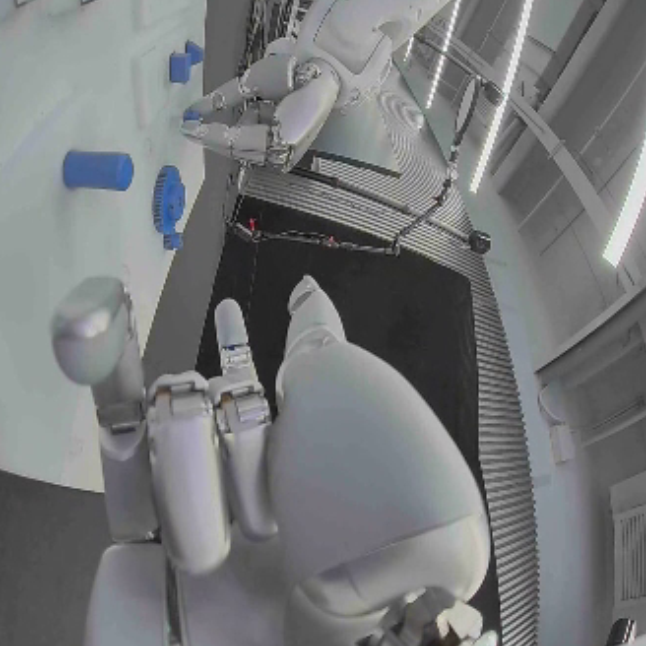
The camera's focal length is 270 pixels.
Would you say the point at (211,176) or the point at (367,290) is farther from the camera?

The point at (367,290) is deeper.

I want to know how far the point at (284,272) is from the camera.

Looks like 1075 millimetres.

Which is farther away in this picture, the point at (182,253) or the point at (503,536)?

The point at (503,536) is the farther one.

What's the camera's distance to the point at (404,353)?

The point at (404,353) sits about 1140 millimetres away.

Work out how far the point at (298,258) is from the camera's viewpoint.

The depth is 1119 millimetres.

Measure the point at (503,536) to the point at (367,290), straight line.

roughly 1215 millimetres

